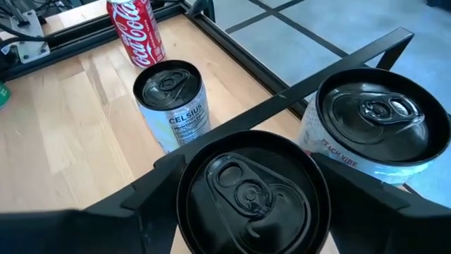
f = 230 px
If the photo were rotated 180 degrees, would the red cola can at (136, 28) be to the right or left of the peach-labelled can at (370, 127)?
right
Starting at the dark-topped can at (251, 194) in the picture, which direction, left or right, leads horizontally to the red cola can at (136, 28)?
left
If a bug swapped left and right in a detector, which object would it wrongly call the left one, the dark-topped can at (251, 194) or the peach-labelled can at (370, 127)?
the peach-labelled can
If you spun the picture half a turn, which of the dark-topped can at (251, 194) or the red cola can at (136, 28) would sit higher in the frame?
the dark-topped can
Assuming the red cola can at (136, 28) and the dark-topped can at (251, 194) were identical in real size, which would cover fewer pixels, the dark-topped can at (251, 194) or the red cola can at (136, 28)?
the red cola can
